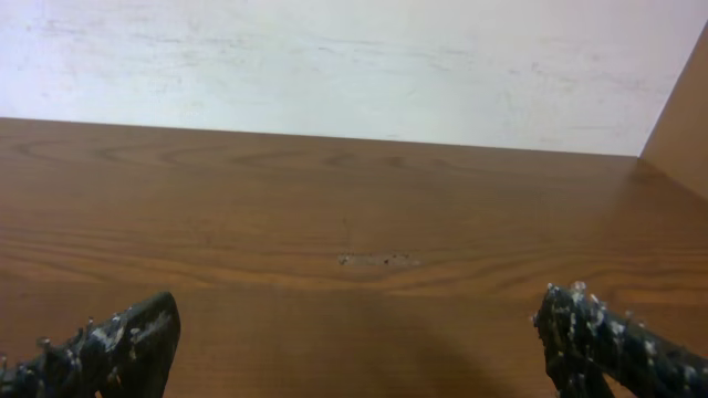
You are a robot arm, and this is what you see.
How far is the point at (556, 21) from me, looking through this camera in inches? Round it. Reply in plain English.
From the viewpoint of this photo, the point at (556, 21) is 21in away.

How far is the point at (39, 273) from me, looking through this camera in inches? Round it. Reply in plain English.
From the viewpoint of this photo, the point at (39, 273) is 12in away.

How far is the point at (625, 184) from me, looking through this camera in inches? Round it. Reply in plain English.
From the viewpoint of this photo, the point at (625, 184) is 22in away.

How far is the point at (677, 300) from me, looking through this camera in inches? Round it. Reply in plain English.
From the viewpoint of this photo, the point at (677, 300) is 14in away.

